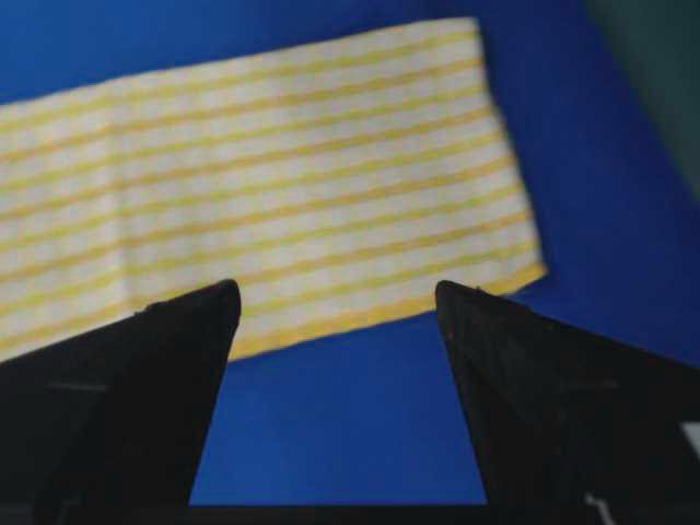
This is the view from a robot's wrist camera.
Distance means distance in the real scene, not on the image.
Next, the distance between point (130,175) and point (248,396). approximately 11.1 centimeters
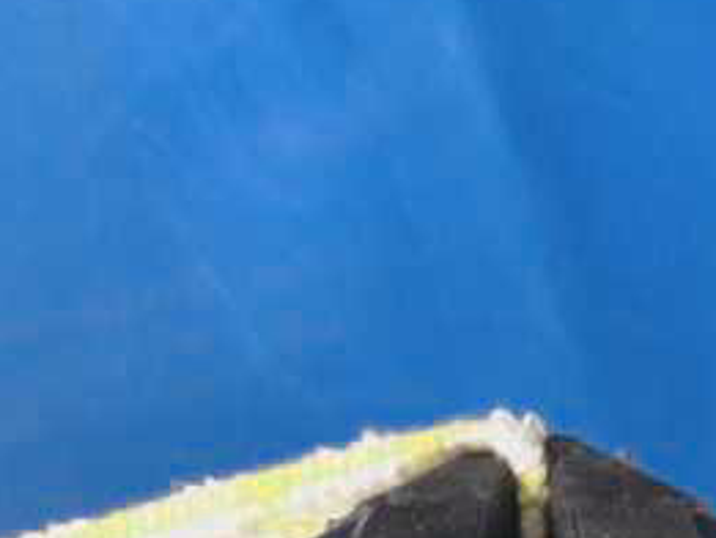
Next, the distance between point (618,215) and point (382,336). approximately 4.2 centimeters
